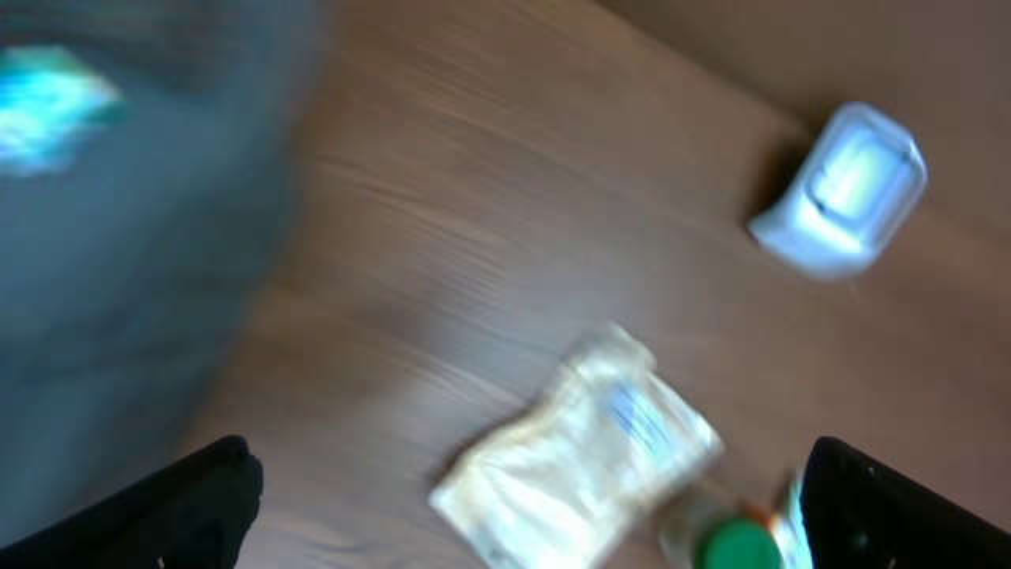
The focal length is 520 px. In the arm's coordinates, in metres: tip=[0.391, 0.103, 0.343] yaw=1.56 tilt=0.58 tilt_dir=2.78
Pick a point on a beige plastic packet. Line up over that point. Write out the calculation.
Beige plastic packet: at (545, 492)
Spot straight below the gripper: (415, 360)
Error right in the image: about 0.108 m
Error up in the image: about -0.110 m
Image right, in the arm's axes = (cos(yaw), sin(yaw)) = (cos(1.56), sin(1.56)) = (0.011, 1.000)
Image up, in the arm's axes = (-sin(yaw), cos(yaw)) = (-1.000, 0.011)
Move = error right * image right + error up * image up = 0.108 * (0.011, 1.000) + (-0.110) * (-1.000, 0.011) = (0.111, 0.107) m
Target = tip + move = (0.391, 0.103) + (0.111, 0.107) = (0.502, 0.210) m
Distance to move = sqrt(0.111^2 + 0.107^2) = 0.154 m
Lined up before moving (within 0.02 m)? 0.154 >= 0.02, so no
